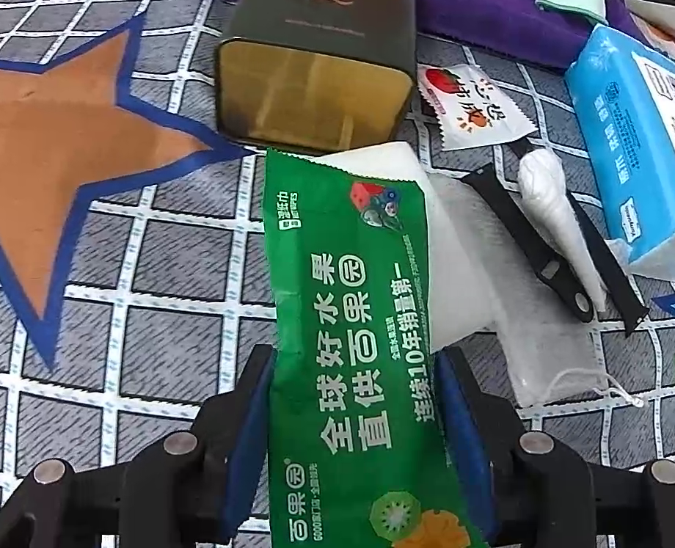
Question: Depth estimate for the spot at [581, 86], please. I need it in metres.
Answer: About 0.253 metres.

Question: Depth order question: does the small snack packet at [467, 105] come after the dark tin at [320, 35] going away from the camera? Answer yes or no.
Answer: Yes

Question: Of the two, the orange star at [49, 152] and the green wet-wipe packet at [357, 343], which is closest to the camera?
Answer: the green wet-wipe packet

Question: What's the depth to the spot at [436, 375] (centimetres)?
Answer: 11.0 centimetres, roughly.

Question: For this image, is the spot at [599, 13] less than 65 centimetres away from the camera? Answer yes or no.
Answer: Yes

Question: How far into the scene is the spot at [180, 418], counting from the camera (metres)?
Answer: The depth is 0.150 metres.

